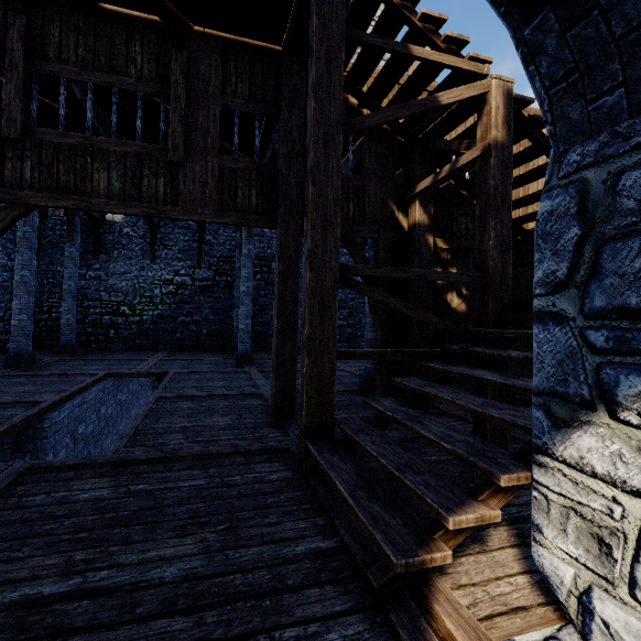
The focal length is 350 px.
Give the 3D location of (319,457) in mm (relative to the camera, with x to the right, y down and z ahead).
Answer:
(-6, 1221, 3201)

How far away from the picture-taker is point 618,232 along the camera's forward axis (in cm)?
160

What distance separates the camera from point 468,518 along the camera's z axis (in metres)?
1.99

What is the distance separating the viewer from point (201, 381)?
841 centimetres

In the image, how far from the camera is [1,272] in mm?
13124

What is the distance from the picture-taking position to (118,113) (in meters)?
7.59

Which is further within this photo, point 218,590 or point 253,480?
point 253,480

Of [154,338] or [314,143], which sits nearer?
[314,143]

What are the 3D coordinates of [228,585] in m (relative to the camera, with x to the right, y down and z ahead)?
(-0.54, 1.55, 2.12)

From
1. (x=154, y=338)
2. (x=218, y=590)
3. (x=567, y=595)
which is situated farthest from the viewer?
(x=154, y=338)

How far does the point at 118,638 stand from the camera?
1761mm

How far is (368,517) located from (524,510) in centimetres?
167

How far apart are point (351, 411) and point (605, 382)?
4.69 meters

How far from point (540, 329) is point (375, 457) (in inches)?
61.5

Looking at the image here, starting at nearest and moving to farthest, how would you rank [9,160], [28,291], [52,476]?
[52,476] → [9,160] → [28,291]

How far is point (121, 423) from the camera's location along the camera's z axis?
1048 cm

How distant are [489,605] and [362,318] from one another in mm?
16484

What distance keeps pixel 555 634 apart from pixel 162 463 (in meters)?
3.46

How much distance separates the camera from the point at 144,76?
5059 mm

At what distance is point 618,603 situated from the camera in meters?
1.61

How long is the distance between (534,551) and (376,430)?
159cm

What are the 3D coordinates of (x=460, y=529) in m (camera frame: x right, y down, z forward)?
(0.83, 1.23, 2.14)

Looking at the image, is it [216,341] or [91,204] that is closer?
[91,204]
